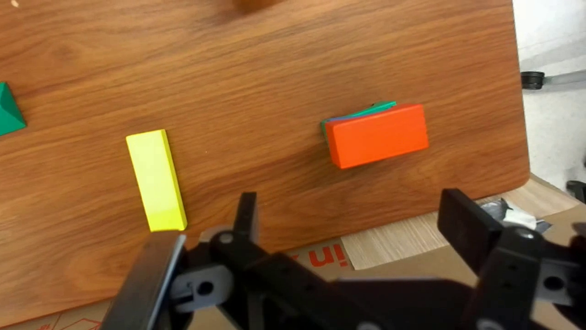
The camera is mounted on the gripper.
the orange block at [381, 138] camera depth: 249 mm.
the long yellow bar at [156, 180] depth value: 288 mm.
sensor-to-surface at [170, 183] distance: 290 mm.
